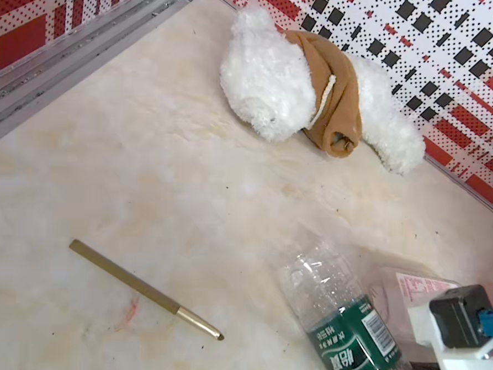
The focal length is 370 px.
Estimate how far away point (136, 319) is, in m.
0.296
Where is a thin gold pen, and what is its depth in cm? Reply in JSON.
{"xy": [144, 289], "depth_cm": 30.7}
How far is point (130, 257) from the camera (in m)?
0.319
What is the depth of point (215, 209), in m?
0.381
